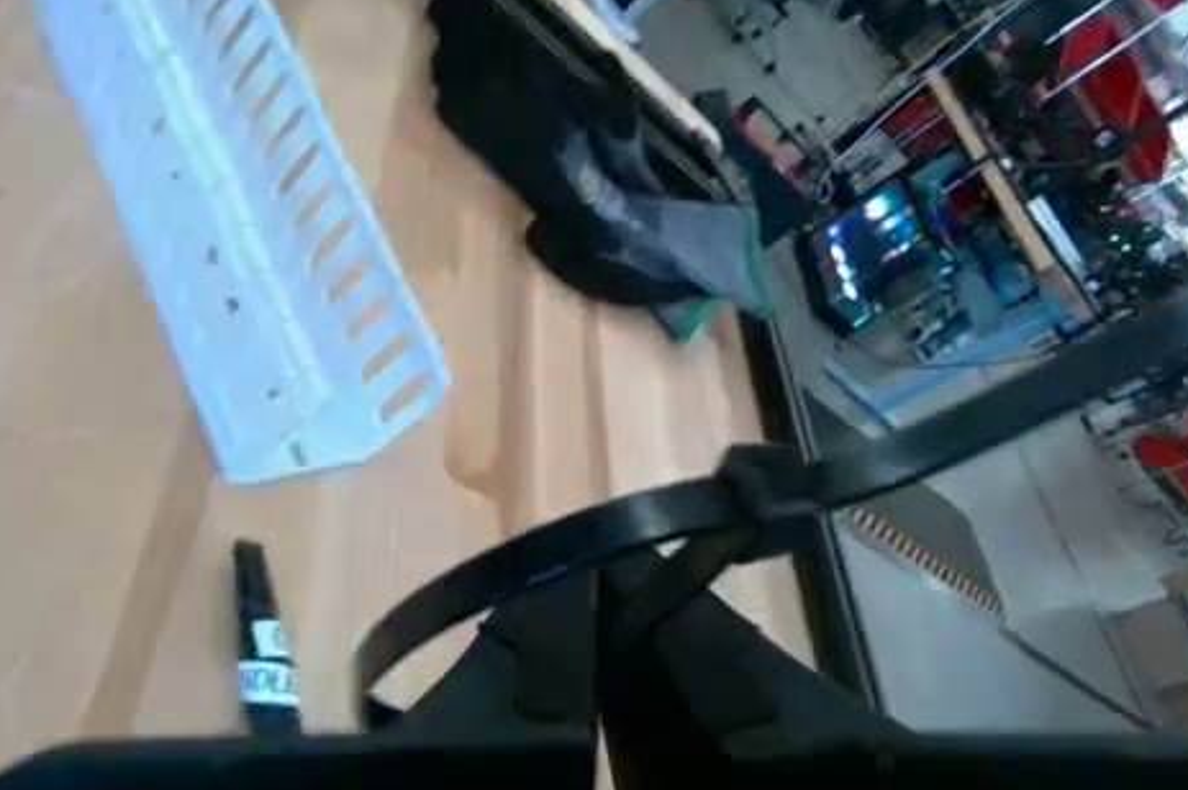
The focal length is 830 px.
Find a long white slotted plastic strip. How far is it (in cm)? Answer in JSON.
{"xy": [306, 347], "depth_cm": 20.9}
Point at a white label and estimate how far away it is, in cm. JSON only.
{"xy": [265, 678], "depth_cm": 20.5}
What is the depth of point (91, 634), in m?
0.185
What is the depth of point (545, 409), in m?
0.356
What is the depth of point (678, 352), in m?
0.477
